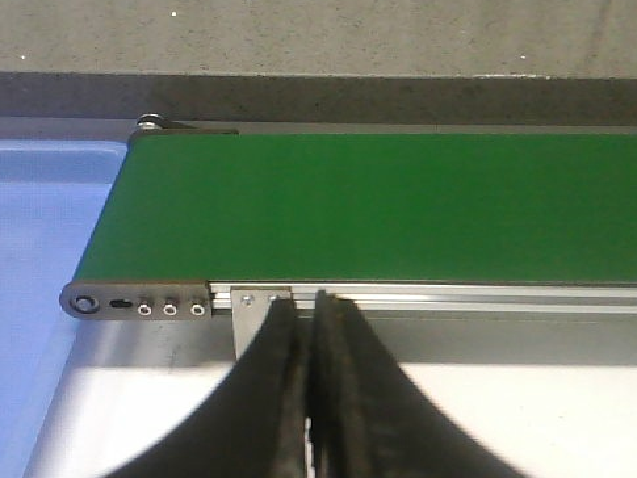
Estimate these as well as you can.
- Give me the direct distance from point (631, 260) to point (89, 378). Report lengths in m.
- Estimated: 0.321 m.
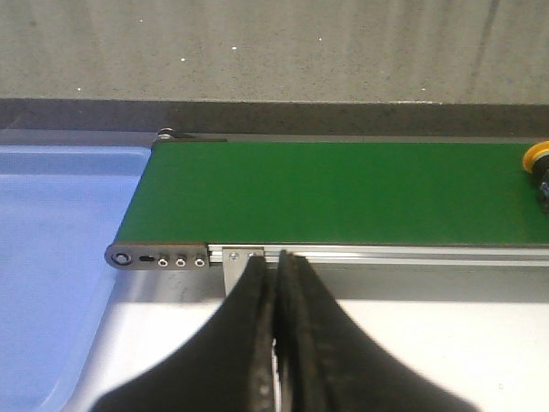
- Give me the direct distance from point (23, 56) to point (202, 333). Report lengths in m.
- Estimated: 0.633 m.
